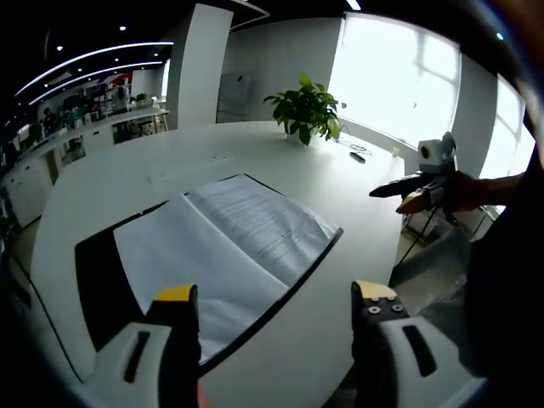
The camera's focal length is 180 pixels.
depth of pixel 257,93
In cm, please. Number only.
271.7
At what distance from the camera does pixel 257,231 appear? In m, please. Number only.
0.313
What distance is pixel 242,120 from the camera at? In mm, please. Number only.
3099
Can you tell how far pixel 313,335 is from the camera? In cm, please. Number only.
18.0
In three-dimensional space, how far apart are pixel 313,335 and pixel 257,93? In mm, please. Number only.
3312
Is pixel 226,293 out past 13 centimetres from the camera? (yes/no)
yes
